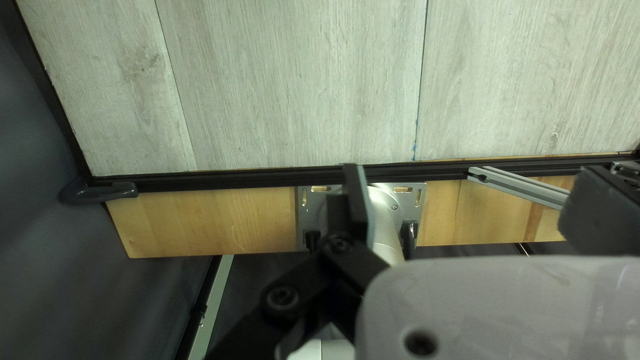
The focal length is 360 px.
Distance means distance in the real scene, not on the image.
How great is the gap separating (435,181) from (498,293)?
46.3cm

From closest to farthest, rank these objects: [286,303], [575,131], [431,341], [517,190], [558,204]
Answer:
[431,341], [286,303], [558,204], [517,190], [575,131]

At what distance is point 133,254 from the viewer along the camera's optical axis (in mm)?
599

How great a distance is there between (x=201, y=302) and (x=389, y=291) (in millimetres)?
754

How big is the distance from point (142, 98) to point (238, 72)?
0.433 ft

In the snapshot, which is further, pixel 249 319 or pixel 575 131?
pixel 575 131

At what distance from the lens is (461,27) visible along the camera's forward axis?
0.416m

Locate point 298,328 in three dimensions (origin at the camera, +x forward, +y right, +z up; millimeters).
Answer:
(97, -5, -40)

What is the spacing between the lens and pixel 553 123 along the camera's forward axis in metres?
0.471

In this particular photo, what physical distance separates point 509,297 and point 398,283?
22mm

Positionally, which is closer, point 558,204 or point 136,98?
point 558,204

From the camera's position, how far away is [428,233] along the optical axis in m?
0.564

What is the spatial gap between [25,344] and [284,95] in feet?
1.376

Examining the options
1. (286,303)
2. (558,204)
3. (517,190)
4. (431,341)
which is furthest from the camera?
(517,190)

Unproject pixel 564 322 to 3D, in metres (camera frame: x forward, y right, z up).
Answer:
(0.068, 0.047, -0.027)

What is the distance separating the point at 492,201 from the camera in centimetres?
53.3

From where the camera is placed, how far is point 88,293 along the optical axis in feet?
1.673

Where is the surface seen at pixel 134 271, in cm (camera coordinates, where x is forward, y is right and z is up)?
(60.8, -31.0, -15.5)

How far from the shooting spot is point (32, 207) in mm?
452

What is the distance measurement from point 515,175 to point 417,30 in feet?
0.791

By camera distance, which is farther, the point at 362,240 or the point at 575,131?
the point at 575,131

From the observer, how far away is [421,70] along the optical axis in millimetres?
441

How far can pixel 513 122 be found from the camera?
0.472 meters
